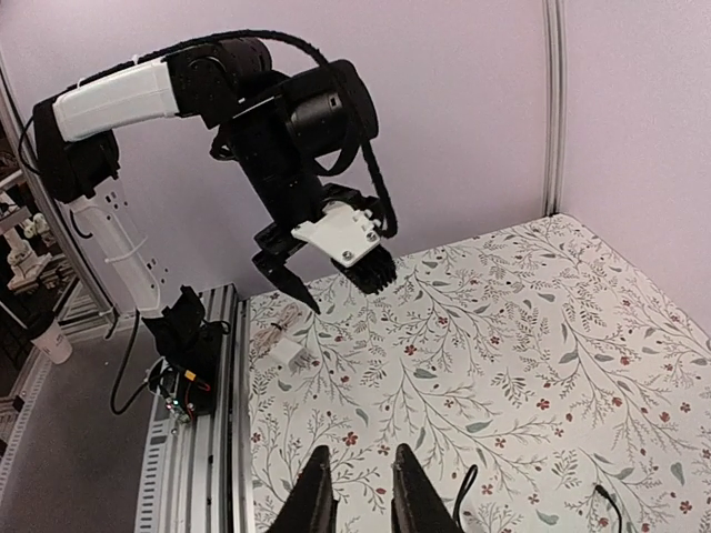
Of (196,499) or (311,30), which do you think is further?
(311,30)

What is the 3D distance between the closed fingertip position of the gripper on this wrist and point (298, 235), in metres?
0.252

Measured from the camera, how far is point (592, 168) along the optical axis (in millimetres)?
631

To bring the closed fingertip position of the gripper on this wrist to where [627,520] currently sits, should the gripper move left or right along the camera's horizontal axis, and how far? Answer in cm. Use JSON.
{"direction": "right", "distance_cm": 29.0}

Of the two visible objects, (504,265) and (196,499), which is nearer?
(196,499)

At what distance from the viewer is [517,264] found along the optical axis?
652 millimetres

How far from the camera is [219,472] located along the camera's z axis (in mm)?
419

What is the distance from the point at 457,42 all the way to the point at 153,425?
0.810 m

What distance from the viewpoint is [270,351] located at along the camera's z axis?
1.936 ft

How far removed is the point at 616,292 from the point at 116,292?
3.196ft

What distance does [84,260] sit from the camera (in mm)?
639

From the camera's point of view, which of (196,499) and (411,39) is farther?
(411,39)

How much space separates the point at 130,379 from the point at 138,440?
14.2 centimetres

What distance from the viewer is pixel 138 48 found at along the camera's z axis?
47.1 centimetres

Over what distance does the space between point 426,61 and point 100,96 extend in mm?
514

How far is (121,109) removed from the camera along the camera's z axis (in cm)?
28.3

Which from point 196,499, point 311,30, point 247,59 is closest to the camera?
point 247,59

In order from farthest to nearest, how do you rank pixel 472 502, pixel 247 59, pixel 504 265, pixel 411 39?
1. pixel 504 265
2. pixel 411 39
3. pixel 472 502
4. pixel 247 59

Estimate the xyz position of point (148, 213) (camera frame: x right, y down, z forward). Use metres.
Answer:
(-0.394, -0.095, 0.637)

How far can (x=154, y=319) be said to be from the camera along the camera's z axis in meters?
0.464

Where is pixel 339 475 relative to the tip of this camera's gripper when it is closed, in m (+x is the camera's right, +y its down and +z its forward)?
(-0.022, 0.198, 0.308)

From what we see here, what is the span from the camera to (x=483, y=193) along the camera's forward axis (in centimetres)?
75.9

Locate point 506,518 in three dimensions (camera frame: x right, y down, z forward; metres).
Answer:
(0.158, 0.270, 0.319)

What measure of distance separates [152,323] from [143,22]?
0.470 meters

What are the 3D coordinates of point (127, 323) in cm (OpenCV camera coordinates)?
(-49.6, 12.8, 70.8)

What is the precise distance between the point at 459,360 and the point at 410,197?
0.347 m

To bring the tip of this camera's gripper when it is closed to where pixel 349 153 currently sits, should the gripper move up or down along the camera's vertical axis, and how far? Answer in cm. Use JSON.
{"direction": "up", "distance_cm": 13.8}
